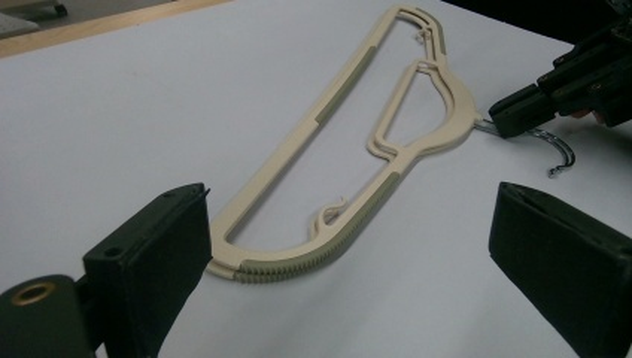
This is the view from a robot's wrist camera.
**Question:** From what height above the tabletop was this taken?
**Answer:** 166 millimeters

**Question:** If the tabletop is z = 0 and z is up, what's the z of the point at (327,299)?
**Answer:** 0 millimeters

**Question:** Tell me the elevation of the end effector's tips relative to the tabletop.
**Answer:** 78 millimeters

